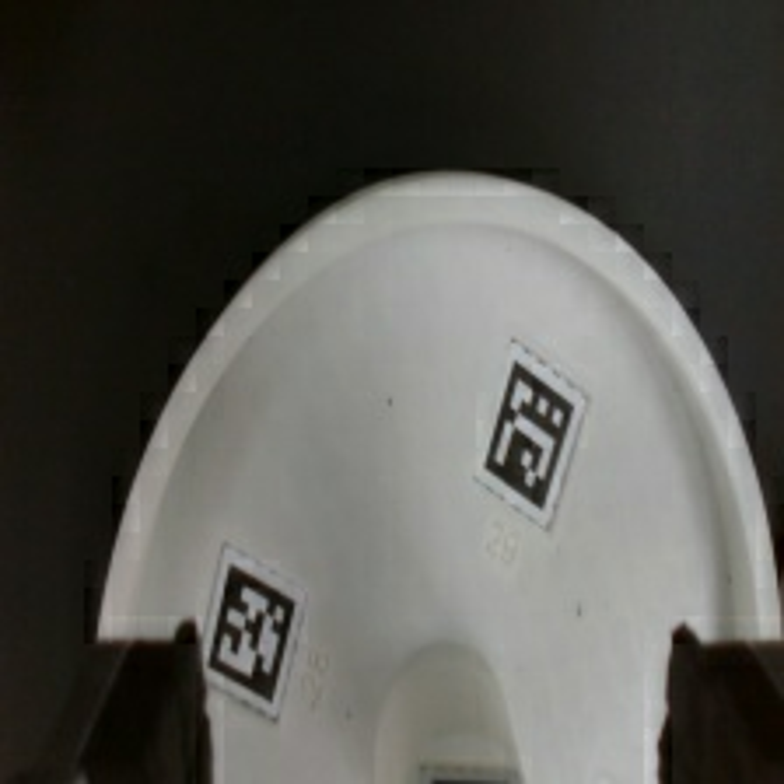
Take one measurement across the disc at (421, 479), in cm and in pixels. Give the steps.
Physical span: about 17.0 cm
Edges: (138, 479), (754, 479)
Apparent span = 754 - 138 = 616 px
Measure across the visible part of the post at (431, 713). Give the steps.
Physical span: about 3.8 cm
Edges: (379, 713), (505, 713)
Apparent span = 505 - 379 = 126 px
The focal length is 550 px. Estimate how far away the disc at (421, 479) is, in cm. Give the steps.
Distance from the camera = focal length * physical span / apparent span = 550 * 17.0 / 616 = 15.2 cm
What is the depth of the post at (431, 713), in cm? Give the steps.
Distance from the camera = focal length * physical span / apparent span = 550 * 3.8 / 126 = 16.6 cm
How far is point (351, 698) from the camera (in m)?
0.17
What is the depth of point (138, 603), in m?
0.15
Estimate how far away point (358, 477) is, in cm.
16.0
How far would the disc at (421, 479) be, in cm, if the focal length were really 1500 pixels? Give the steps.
Distance from the camera = focal length * physical span / apparent span = 1500 * 17.0 / 616 = 41.4 cm
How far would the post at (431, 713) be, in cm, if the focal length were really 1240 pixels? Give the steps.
Distance from the camera = focal length * physical span / apparent span = 1240 * 3.8 / 126 = 37.4 cm
